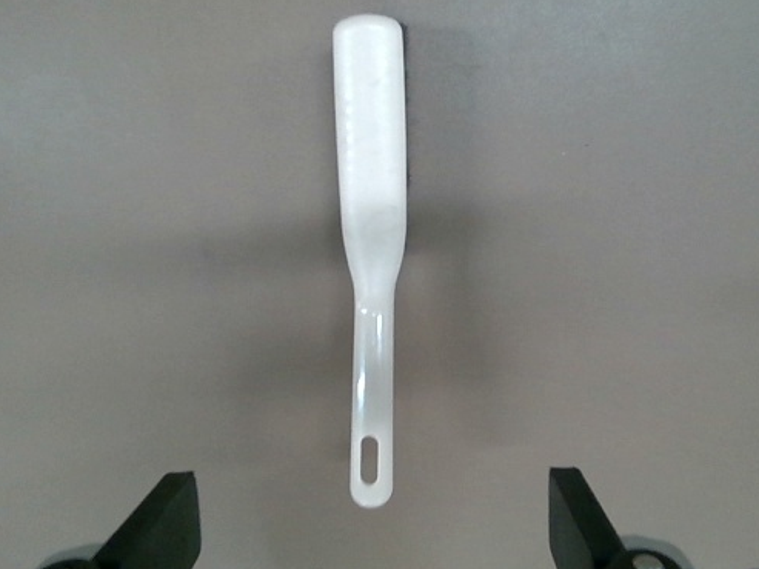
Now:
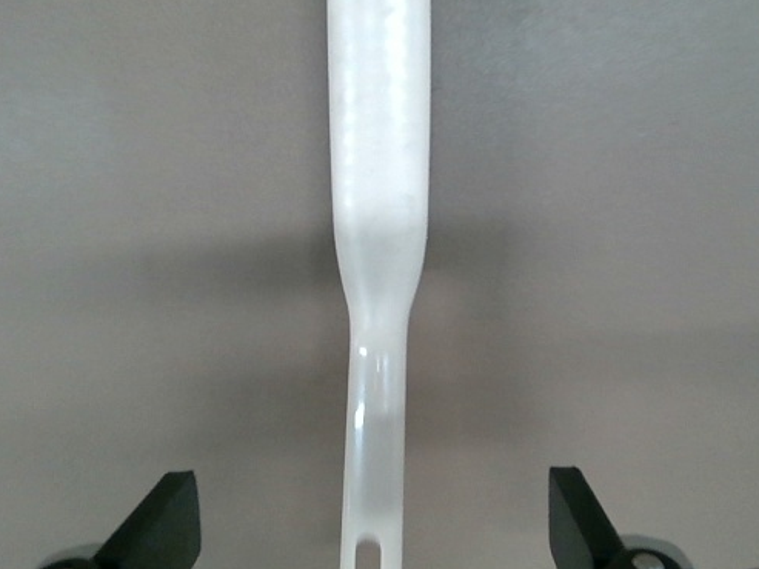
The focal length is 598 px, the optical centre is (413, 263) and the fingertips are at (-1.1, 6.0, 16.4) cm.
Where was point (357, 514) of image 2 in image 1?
[362, 423]
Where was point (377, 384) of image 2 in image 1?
[373, 332]
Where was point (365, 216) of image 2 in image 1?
[363, 219]
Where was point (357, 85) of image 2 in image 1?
[355, 132]
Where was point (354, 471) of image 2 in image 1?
[359, 392]
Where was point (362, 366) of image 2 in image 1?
[363, 321]
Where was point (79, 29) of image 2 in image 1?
[154, 84]
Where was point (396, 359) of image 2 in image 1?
[387, 315]
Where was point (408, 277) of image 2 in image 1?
[394, 260]
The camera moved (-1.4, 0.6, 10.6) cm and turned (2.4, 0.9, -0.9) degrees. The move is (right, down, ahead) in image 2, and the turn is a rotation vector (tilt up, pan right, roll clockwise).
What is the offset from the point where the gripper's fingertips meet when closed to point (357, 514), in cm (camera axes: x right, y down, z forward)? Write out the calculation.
In image 1: (362, 423)
Lens distortion: small
Corrected for the turn = (362, 423) rotated by (-2.4, -0.9, 0.9) degrees = (349, 450)
Parallax in y = 450 - 514 = -64 px
Pixels from centre = 450 - 263 = 187 px
Depth = (focal length * move down - pixels from centre * move ahead) / parallax = (598 * 0.6 - 187 * 10.6) / (-64) = (358.8 - 1982.2) / (-64) = -1623.4 / (-64) = 25.4 cm
Right of the camera = (x - centre x) * depth / focal length = (357 - 413) * 25.4 / 598 = -2.4 cm
Down from the camera = (y - centre y) * depth / focal length = (514 - 263) * 25.4 / 598 = 10.7 cm
Offset = (right, down, depth) - fingertips = (-2.4, 10.7, 25.4) - (-1.1, 6.0, 16.4) = (-1.3, 4.7, 9.0) cm
Between the fingers? no
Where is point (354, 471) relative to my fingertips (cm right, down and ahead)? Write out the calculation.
In image 1: (359, 392)
Lens distortion: small
Corrected for the turn = (359, 392) rotated by (-2.4, -0.9, 0.9) degrees = (347, 418)
Parallax in y = 418 - 471 = -53 px
Pixels from centre = 418 - 263 = 155 px
Depth = (focal length * move down - pixels from centre * move ahead) / parallax = (598 * 0.6 - 155 * 10.6) / (-53) = (358.8 - 1643) / (-53) = -1284.2 / (-53) = 24.2 cm
Right of the camera = (x - centre x) * depth / focal length = (354 - 413) * 24.2 / 598 = -2.4 cm
Down from the camera = (y - centre y) * depth / focal length = (471 - 263) * 24.2 / 598 = 8.4 cm
Offset = (right, down, depth) - fingertips = (-2.4, 8.4, 24.2) - (-1.1, 6.0, 16.4) = (-1.3, 2.4, 7.8) cm
Between the fingers? no
